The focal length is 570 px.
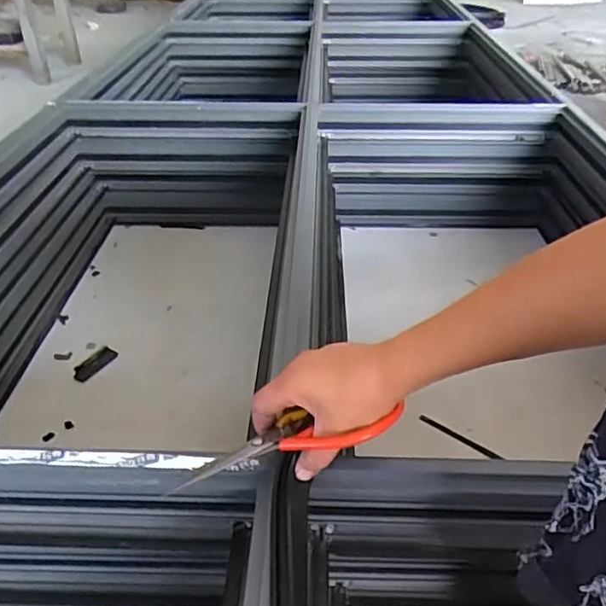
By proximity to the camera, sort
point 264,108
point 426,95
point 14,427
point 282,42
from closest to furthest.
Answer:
point 14,427 < point 264,108 < point 282,42 < point 426,95

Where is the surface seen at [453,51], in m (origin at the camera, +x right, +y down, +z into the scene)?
(0.573, -0.957, 2.171)

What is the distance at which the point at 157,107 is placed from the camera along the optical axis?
128.9cm

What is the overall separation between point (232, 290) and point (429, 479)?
2.560 feet

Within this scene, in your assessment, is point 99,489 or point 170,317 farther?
point 170,317

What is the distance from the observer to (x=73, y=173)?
1350 mm

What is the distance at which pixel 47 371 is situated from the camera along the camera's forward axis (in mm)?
1021

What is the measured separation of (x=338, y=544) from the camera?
507mm

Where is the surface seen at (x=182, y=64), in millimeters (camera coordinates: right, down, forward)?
(-475, -938, 2244)

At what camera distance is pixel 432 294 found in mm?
1277

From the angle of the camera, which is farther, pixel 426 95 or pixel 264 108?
pixel 426 95

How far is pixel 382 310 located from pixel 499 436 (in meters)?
0.409

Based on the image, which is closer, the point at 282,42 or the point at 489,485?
the point at 489,485

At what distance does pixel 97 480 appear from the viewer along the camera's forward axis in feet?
1.591

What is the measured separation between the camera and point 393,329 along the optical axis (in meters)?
1.228

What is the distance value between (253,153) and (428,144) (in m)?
0.413

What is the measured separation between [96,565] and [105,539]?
0.037 meters

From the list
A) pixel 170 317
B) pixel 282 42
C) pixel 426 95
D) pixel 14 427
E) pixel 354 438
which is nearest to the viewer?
pixel 354 438

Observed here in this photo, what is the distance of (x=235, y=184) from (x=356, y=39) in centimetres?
107.3

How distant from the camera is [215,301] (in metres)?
1.166

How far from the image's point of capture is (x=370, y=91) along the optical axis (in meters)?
2.345

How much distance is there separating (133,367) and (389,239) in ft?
2.413

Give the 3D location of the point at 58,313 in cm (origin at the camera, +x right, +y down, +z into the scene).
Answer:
(-49.8, 2.2, 116.3)
